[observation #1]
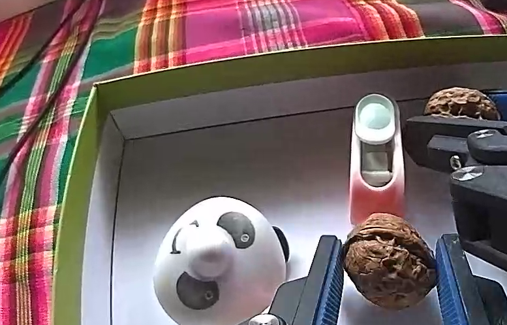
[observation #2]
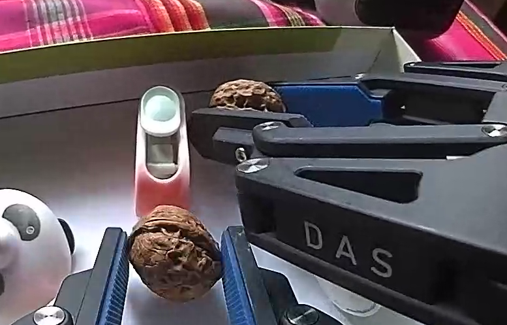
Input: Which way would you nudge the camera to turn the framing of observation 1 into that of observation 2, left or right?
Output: right
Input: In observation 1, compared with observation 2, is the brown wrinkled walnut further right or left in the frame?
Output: right
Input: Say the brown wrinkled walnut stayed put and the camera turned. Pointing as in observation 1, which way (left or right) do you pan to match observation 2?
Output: right
